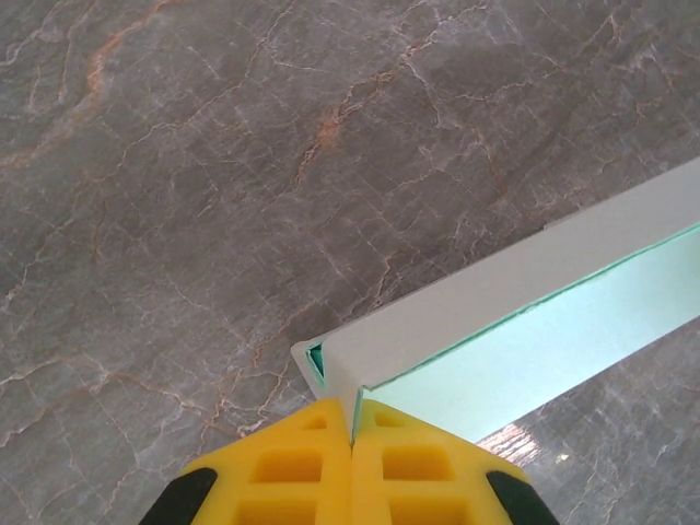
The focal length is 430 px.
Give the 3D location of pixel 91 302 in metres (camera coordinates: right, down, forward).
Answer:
(-0.114, 0.017, 0.192)

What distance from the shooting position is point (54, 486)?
0.595 feet

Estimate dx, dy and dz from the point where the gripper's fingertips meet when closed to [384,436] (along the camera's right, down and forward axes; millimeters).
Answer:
(6, -5, -20)

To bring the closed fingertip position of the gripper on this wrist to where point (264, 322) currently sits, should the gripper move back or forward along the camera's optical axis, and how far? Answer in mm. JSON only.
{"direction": "forward", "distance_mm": 112}

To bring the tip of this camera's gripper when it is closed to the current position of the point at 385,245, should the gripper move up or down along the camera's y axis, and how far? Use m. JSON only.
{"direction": "up", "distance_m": 0.044}

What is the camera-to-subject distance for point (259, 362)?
0.665 feet

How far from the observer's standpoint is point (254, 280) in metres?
0.207

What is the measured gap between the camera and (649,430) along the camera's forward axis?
0.237 metres

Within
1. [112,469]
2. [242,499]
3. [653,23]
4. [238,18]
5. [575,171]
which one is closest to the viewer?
[242,499]

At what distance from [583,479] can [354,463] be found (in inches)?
8.69

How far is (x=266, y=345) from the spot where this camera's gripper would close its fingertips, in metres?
0.117

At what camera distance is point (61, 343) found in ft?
0.617

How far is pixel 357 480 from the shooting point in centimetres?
6.1

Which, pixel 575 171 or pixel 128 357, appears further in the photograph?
pixel 575 171

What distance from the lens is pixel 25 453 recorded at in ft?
0.594

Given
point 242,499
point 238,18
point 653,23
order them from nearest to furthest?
point 242,499 → point 238,18 → point 653,23

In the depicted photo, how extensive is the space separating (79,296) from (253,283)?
77 mm

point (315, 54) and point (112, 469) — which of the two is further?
point (315, 54)

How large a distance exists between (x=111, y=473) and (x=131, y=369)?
4.5cm

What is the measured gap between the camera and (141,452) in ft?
0.621

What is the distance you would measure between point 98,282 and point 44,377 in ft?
0.151

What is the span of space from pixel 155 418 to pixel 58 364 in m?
0.048

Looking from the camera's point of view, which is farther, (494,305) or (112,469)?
(112,469)

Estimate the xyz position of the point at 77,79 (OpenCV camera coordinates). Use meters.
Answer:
(-0.127, -0.087, 0.202)

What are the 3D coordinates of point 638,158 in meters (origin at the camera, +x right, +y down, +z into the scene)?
(0.177, -0.063, 0.256)

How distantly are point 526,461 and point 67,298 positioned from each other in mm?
237

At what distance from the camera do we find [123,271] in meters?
0.196
